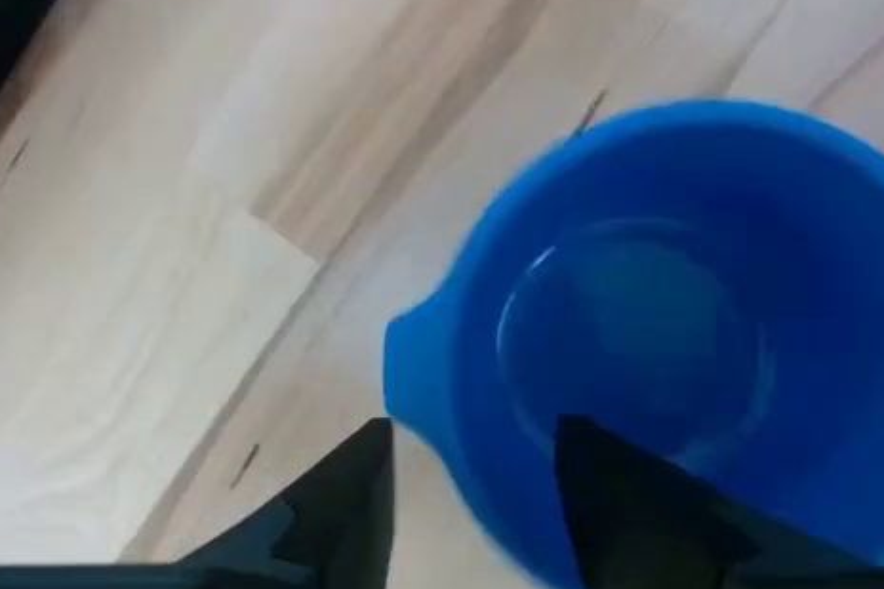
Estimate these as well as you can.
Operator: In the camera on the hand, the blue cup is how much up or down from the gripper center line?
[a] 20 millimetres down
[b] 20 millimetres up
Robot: b
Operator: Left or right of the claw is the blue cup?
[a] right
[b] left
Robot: a
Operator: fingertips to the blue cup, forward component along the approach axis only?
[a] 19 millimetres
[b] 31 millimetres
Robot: b
